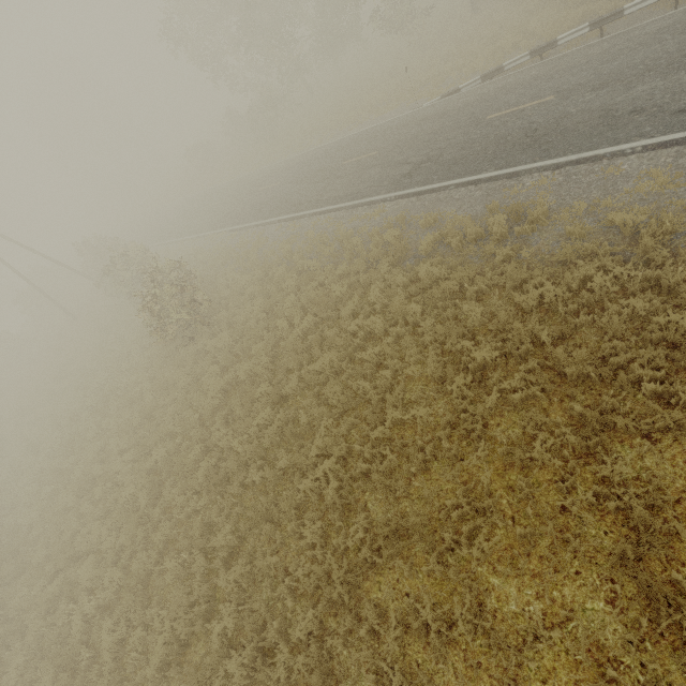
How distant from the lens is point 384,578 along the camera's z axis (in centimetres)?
613

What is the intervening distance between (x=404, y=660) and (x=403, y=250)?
9793mm

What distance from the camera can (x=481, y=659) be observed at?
483 centimetres

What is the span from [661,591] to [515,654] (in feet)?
6.92

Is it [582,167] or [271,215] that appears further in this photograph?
[271,215]

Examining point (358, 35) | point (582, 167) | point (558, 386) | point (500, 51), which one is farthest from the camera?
point (358, 35)

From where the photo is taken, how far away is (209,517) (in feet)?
29.1

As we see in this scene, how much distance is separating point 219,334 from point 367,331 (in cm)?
656

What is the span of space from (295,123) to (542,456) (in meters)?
32.7

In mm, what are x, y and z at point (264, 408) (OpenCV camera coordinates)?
(-2286, 1913, 9953)

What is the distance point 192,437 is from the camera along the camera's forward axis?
10562mm

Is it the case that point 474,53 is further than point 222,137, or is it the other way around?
point 222,137

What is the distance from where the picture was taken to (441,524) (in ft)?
20.4

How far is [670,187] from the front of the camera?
7.63 m

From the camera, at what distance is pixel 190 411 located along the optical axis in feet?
38.7

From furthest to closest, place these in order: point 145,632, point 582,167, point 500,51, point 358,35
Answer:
point 358,35
point 500,51
point 582,167
point 145,632

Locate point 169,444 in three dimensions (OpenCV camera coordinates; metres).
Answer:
(-5.59, 3.27, 11.07)

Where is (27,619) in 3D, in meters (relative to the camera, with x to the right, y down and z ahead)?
(-8.97, 7.84, 9.74)

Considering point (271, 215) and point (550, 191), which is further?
point (271, 215)

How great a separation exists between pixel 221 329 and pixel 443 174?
10.7 meters

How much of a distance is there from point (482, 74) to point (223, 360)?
1669 cm

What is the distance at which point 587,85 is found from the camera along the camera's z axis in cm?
1107
